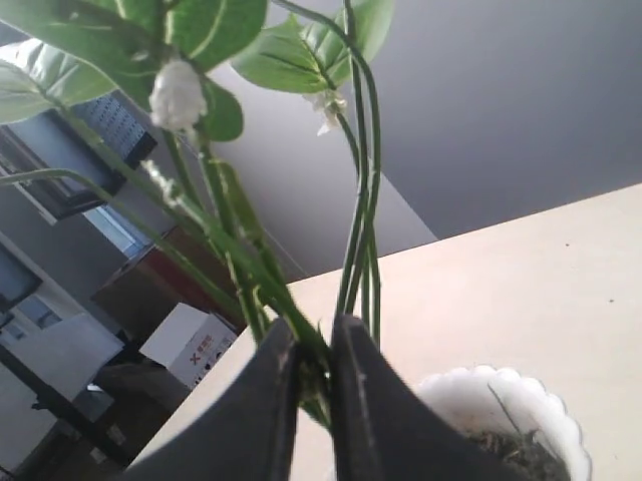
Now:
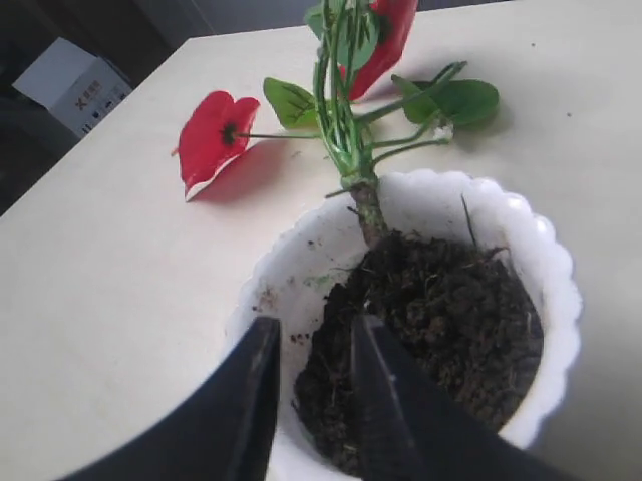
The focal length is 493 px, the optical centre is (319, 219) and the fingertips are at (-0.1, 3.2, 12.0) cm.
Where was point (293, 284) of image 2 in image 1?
out of view
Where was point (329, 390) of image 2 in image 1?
out of view
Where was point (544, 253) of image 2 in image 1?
[559, 426]
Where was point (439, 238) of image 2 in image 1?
[488, 431]
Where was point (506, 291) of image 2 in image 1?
[549, 473]
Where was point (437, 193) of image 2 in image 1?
[473, 388]
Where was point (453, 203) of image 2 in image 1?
[487, 395]
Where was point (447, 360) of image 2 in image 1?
out of view
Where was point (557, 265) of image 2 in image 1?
[569, 434]
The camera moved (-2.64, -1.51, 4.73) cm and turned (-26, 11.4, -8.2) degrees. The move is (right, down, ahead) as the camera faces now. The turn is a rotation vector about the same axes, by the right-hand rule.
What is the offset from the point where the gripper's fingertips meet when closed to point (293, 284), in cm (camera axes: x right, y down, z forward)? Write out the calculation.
Same point in image 1: out of view, so can't triangulate
Depth ≈ 21.4 cm
Right of the camera = (x − centre x) × depth ÷ focal length = (293 − 319) × 21.4 ÷ 493 = -1.1 cm
Down from the camera = (y − centre y) × depth ÷ focal length = (284 − 219) × 21.4 ÷ 493 = 2.8 cm
From the fingertips = (right, down, depth) − fingertips = (-1.1, 2.8, 21.4) − (-0.1, 3.2, 12.0) = (-1.0, -0.4, 9.4) cm
Between the fingers? no
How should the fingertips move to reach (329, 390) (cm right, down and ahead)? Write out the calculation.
Same point in image 1: out of view, so can't triangulate
Depth ≈ 18.8 cm
Right of the camera = (x − centre x) × depth ÷ focal length = (329 − 319) × 18.8 ÷ 493 = 0.4 cm
Down from the camera = (y − centre y) × depth ÷ focal length = (390 − 219) × 18.8 ÷ 493 = 6.5 cm
From the fingertips = (right, down, depth) − fingertips = (0.4, 6.5, 18.8) − (-0.1, 3.2, 12.0) = (0.5, 3.3, 6.8) cm
Between the fingers? no
